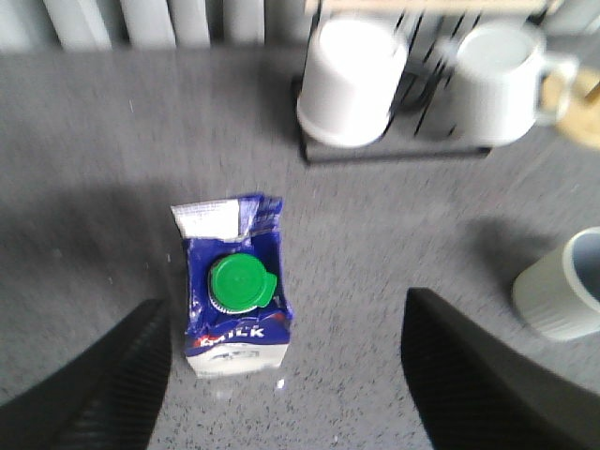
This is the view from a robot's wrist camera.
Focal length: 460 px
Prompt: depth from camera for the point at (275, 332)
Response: Approximately 306mm.

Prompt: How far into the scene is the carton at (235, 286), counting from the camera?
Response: Around 252mm.

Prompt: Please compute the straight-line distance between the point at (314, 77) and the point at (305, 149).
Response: It's about 129mm.

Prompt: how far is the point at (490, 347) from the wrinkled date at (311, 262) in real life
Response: This photo doesn't show any wrinkled date.

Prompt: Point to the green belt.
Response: I don't see any green belt in this image.

